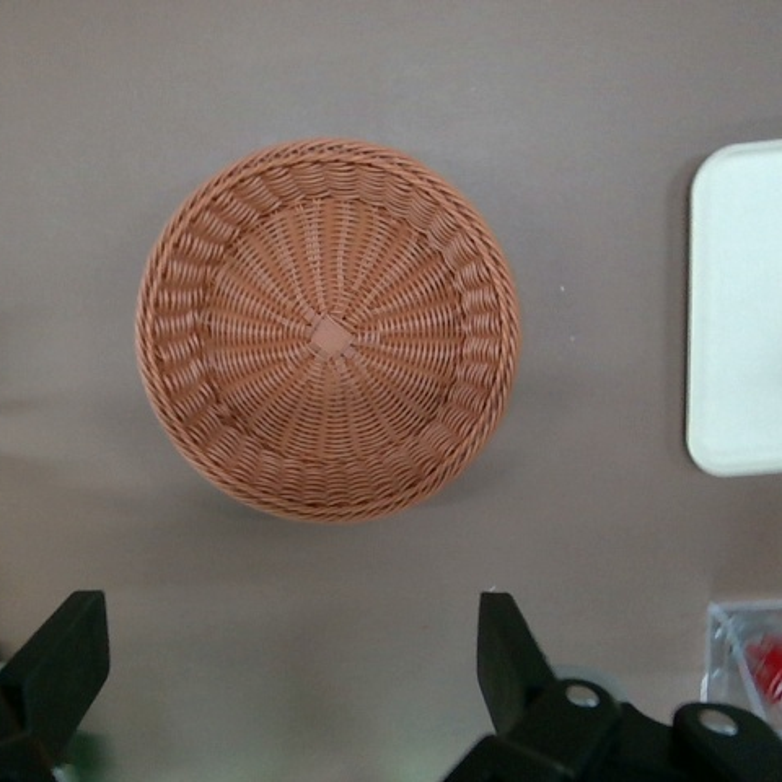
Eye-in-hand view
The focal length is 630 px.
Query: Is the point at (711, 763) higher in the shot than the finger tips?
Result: No.
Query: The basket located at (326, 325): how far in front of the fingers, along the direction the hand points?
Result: 37.2 centimeters forward.
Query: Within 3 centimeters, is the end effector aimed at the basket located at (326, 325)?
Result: No.
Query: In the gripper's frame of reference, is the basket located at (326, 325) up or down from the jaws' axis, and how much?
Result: 5.3 centimeters up.
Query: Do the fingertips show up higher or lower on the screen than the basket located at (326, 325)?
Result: Lower.
